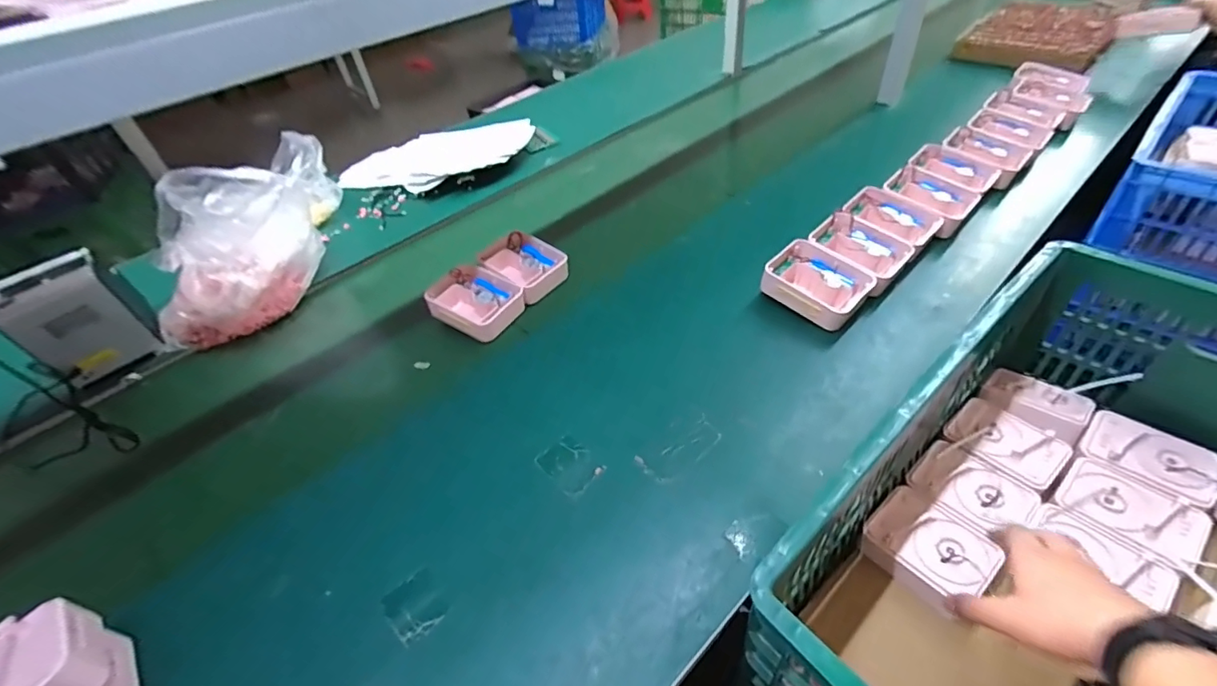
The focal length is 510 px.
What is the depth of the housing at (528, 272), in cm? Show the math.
Endpoints: (498, 239), (555, 288)
Real span ≈ 12.7 cm
Apparent span = √((555 - 498)² + (288 - 239)²) = 75 px
Depth = focal length · real span / apparent span = 510 · 12.7 / 75 = 86.4 cm
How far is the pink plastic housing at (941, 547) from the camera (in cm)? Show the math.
Endpoints: (876, 510), (988, 587)
Real span ≈ 15.9 cm
Apparent span = √((988 - 876)² + (587 - 510)²) = 136 px
Depth = focal length · real span / apparent span = 510 · 15.9 / 136 = 59.6 cm
